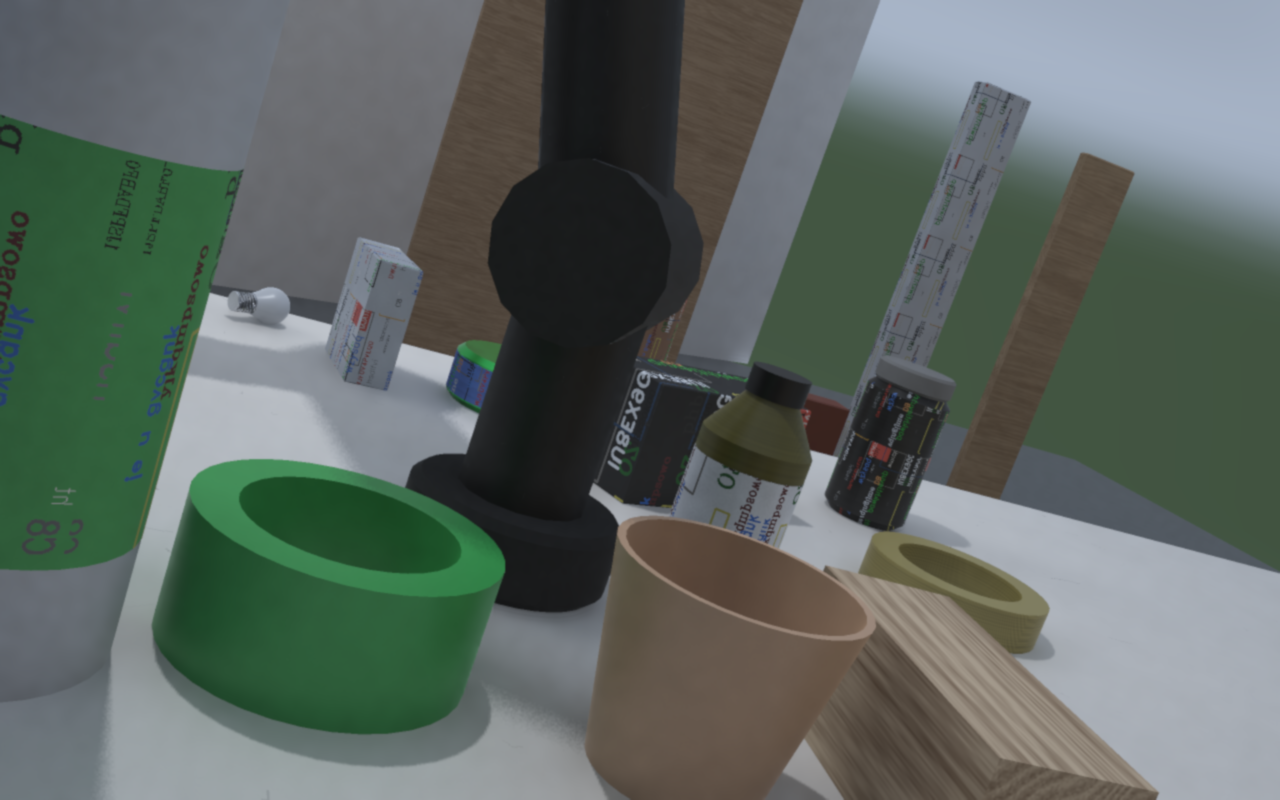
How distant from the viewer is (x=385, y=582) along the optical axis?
0.388m

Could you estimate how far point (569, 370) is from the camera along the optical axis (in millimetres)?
526

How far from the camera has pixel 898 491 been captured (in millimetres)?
877

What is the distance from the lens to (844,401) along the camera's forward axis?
5813 mm

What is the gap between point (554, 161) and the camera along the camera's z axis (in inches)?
20.48

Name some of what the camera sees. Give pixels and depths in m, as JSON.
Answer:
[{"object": "block", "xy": [954, 715], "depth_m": 0.413}]

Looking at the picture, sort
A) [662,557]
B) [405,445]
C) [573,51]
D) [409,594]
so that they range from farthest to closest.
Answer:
[405,445] > [573,51] > [662,557] > [409,594]

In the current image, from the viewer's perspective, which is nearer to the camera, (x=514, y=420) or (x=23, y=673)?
(x=23, y=673)

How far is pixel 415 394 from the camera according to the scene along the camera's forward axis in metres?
0.817

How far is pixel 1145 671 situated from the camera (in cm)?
76.7

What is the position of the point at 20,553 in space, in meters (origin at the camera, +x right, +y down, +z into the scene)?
(-0.163, 0.040, 0.334)

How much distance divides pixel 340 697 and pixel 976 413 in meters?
3.693

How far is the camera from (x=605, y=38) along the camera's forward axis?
0.505m

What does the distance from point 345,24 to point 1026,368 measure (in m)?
2.291

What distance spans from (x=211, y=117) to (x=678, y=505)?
34.1 centimetres

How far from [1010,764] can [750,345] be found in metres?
5.535

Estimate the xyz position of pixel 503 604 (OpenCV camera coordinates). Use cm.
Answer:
(-5.7, 8.5, 52.9)

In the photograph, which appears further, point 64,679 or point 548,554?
point 548,554
